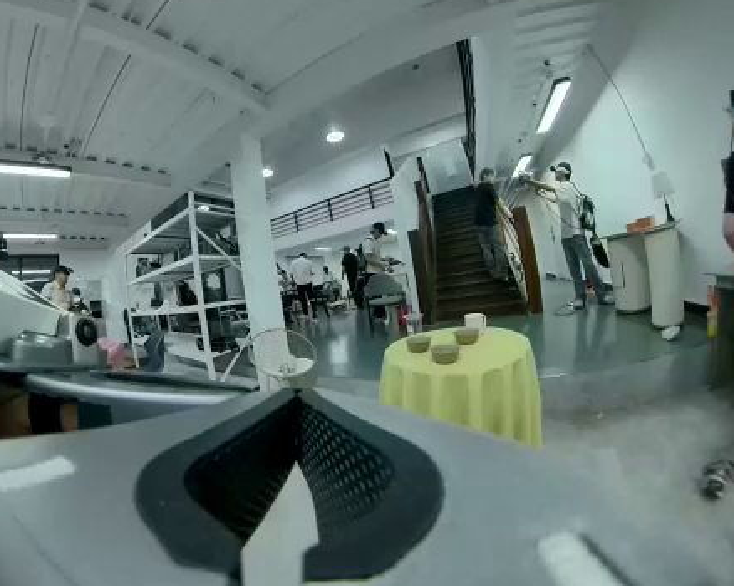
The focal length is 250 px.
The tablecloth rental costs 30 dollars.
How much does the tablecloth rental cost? 30 dollars
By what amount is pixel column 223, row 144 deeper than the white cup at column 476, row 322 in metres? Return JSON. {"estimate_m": 0.93}
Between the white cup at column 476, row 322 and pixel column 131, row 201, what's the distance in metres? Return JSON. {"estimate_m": 4.80}
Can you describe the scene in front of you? I see a large indoor space with white walls, metal shelving, a dark staircase and several people standing around. Nearby is a round table with a yellow cloth, holding a few bowls and a mug. A dark gripper with perforated inner surfaces is at the bottom of my view.
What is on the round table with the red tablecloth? The round table's cloth is yellow, not red, and it holds some bowls and a mug.
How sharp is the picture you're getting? It's fairly soft, and the people in the background lack fine detail.
